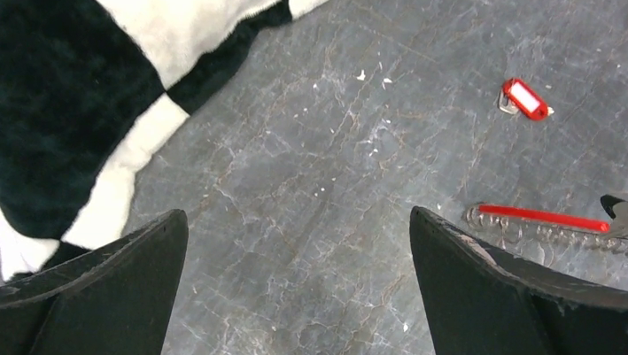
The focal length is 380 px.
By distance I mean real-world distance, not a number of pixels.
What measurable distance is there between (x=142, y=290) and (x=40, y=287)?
0.032m

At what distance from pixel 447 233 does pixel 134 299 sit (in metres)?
0.090

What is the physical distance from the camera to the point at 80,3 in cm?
21.0

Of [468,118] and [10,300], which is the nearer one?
[10,300]

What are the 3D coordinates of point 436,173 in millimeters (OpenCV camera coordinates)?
(110, -4, 349)

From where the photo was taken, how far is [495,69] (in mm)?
378

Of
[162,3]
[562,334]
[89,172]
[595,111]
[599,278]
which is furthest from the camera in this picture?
[595,111]

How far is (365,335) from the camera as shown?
312 mm

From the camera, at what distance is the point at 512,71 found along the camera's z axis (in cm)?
37.9

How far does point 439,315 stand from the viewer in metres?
0.120

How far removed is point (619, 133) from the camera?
36.9cm

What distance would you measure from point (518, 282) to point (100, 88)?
256mm

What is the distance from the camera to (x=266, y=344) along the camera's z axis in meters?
0.306

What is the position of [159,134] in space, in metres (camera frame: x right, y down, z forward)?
(-0.131, -0.037, 0.320)

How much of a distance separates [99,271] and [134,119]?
0.232 m

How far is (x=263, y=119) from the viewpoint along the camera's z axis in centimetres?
35.2

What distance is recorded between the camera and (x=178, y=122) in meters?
0.332

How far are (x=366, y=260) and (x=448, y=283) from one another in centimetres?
21.9

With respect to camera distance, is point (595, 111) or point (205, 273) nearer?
point (205, 273)

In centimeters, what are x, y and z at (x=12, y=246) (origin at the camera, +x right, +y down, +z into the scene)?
(-22.6, 5.2, 27.8)

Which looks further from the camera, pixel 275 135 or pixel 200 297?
pixel 275 135

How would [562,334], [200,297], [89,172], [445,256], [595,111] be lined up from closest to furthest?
[562,334] → [445,256] → [89,172] → [200,297] → [595,111]

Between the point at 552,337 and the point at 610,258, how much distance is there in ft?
1.149
